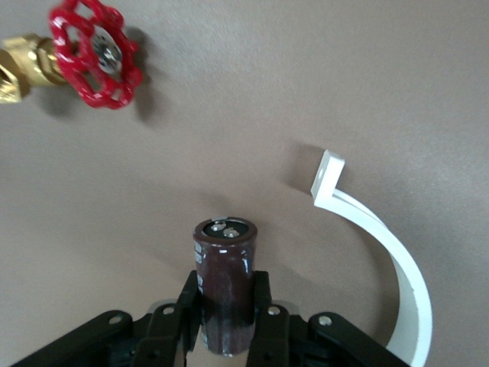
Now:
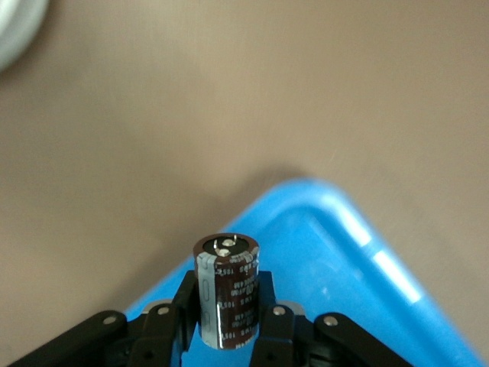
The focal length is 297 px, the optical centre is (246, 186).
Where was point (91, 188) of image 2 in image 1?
out of view
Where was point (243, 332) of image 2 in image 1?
moved
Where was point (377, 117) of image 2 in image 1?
out of view
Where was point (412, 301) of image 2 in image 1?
out of view
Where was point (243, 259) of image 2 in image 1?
moved
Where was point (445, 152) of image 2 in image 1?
out of view
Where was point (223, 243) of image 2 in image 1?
moved
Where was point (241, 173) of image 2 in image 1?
out of view
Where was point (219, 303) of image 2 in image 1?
moved
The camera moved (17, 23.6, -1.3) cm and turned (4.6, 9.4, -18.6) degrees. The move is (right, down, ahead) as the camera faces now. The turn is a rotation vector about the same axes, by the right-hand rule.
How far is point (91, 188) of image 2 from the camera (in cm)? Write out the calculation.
In image 1: out of view, so can't triangulate
Depth: about 21.1 cm
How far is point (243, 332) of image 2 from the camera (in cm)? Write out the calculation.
In image 1: it moved, so can't triangulate
Depth: about 13.3 cm
